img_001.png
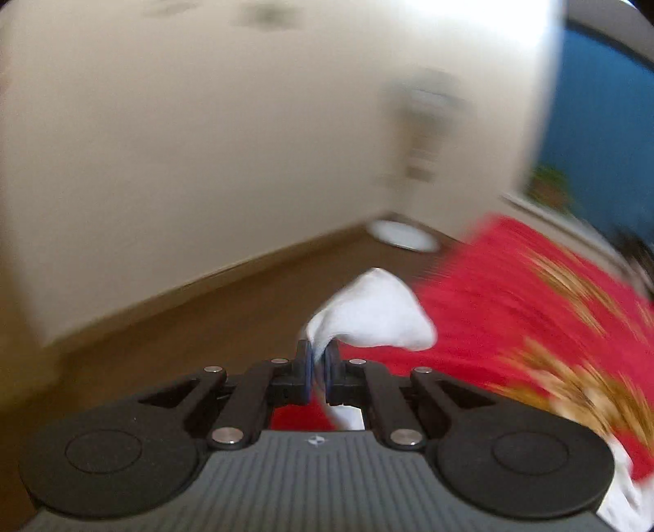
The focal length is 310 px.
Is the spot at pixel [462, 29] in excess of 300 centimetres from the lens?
nope
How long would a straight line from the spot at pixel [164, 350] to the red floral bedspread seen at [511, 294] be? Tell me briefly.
About 93.8 centimetres apart.
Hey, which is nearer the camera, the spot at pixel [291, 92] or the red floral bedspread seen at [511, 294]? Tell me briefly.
Should be the red floral bedspread seen at [511, 294].
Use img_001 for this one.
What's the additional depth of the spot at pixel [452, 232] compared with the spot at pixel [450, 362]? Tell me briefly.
About 156.1 centimetres.
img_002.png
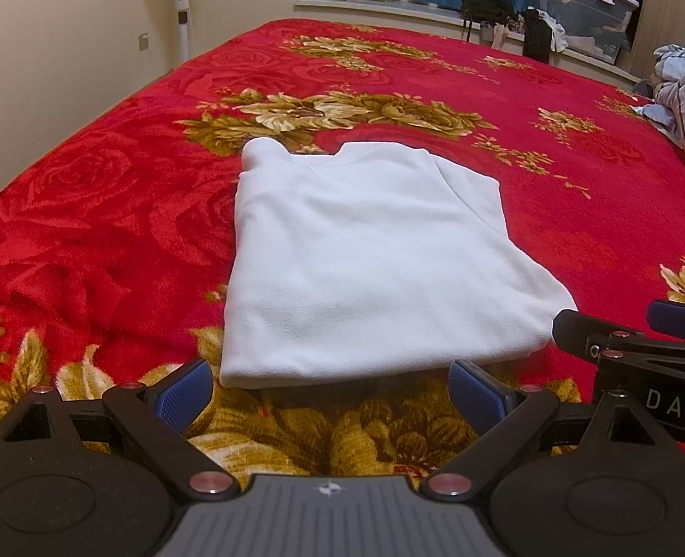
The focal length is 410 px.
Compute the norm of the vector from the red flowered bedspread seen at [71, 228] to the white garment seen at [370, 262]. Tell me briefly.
About 30.2 centimetres.
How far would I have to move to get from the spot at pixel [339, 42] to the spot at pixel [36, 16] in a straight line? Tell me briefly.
116.5 centimetres
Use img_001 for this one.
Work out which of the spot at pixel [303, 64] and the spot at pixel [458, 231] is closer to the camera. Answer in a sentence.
Pretty sure it's the spot at pixel [303, 64].
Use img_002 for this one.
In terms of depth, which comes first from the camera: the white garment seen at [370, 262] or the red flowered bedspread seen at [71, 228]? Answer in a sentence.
Pretty sure it's the white garment.
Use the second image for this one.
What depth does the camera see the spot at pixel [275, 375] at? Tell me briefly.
Roughly 23.4 centimetres.
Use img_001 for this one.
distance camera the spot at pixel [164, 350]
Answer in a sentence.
It's 83.5 centimetres away.
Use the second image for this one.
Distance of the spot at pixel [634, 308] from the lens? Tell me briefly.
Roughly 34.6 centimetres.
